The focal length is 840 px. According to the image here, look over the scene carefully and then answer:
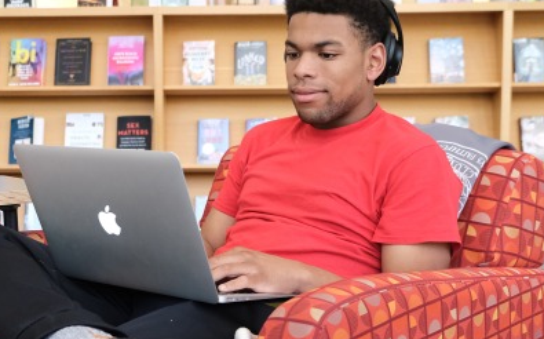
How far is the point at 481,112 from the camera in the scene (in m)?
4.27

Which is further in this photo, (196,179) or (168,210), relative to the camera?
(196,179)

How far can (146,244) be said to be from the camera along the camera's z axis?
130 cm

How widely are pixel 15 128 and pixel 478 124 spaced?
2.31 m

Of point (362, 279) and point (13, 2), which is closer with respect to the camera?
point (362, 279)

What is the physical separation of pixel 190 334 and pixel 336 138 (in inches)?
21.6

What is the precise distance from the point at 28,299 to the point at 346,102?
733 mm

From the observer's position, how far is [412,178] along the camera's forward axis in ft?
4.92

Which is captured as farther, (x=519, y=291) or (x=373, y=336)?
(x=519, y=291)

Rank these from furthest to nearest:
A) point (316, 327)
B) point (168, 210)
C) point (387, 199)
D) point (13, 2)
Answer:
point (13, 2) → point (387, 199) → point (168, 210) → point (316, 327)

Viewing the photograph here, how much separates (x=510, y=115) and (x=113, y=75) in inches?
76.5

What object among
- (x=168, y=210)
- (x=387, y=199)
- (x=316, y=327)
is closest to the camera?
(x=316, y=327)

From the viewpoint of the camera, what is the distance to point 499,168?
5.32 ft

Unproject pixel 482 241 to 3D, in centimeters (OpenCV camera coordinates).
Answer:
(39, 13, 158)

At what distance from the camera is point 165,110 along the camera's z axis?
13.8ft

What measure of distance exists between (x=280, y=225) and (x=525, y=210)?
0.45 m

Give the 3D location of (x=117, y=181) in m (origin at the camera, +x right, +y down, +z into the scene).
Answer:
(-0.24, 0.02, 1.28)

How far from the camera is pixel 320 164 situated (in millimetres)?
1624

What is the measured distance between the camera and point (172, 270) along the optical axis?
4.29 feet

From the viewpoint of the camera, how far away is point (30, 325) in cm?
114

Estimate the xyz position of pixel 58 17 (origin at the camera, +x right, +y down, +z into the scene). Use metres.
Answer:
(-1.04, -0.74, 4.03)

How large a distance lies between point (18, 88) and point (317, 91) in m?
2.73

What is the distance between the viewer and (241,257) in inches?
53.4
